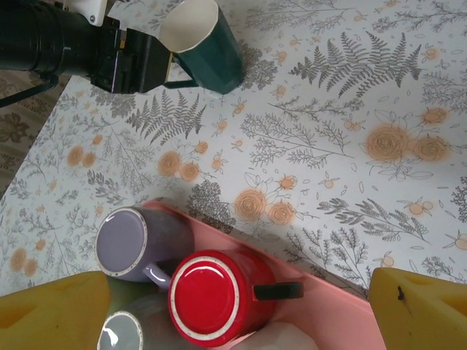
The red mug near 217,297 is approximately 11.1 cm in width.
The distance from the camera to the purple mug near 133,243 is 29.8 cm.
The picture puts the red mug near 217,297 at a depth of 24.8 cm.
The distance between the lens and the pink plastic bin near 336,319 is 28.0 cm.
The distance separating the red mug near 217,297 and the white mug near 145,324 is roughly 6.9 cm.
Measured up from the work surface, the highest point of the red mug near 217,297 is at 8.9 cm.
